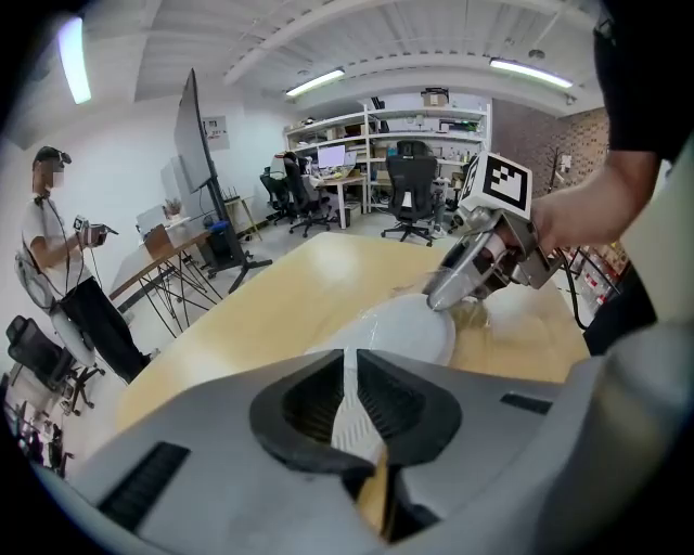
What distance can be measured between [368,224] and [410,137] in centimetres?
166.6

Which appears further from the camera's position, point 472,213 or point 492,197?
point 472,213

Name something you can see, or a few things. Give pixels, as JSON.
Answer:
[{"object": "person", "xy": [54, 260]}]

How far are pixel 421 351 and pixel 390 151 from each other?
3.336 metres

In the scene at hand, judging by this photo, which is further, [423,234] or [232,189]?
[232,189]

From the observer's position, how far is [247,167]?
7.743 ft

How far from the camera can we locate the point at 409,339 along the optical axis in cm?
15.4

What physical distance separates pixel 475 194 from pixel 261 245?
8.493 ft

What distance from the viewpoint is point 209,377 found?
0.140 m

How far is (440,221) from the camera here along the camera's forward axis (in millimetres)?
2120

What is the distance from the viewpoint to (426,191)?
4.794 feet

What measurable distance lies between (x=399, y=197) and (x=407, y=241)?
578 millimetres

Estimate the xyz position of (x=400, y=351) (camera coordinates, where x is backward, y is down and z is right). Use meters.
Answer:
(-0.148, 0.079, 0.051)

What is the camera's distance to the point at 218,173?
76.17 inches

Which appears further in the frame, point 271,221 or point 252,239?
point 271,221

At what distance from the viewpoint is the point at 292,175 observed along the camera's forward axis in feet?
6.253

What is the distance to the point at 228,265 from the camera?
1737 millimetres

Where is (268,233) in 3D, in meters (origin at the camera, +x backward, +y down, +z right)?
(-2.643, -0.674, -1.392)
